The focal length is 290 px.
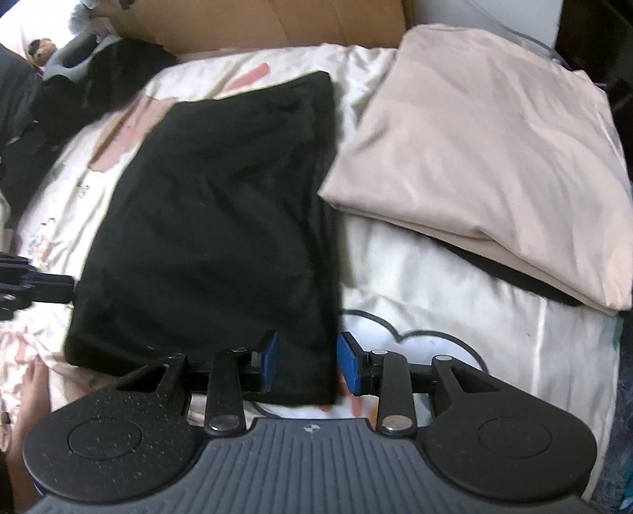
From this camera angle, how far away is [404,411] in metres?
0.061

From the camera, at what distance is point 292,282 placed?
191 mm

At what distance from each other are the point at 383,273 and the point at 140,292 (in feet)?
0.627

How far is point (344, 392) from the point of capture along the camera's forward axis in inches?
6.77

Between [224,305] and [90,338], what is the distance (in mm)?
139

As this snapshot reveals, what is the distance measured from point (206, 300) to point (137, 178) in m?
0.183

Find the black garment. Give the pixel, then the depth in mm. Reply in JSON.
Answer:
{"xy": [222, 237], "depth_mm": 217}

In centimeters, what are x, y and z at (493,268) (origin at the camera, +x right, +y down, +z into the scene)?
(12.2, 0.1, 17.4)

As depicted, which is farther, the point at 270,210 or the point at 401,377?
the point at 270,210

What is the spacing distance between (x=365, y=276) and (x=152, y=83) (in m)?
0.567

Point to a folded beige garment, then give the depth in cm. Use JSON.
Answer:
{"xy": [475, 150], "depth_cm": 16.7}

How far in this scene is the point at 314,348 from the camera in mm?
175

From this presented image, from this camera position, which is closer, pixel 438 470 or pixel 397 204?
pixel 438 470

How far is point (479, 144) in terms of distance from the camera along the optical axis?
0.547 ft

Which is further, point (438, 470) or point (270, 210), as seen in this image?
point (270, 210)

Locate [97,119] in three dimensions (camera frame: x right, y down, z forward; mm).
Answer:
(-458, -314, 439)

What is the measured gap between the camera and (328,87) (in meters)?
0.270

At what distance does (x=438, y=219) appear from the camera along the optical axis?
16.7cm

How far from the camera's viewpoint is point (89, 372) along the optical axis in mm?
199
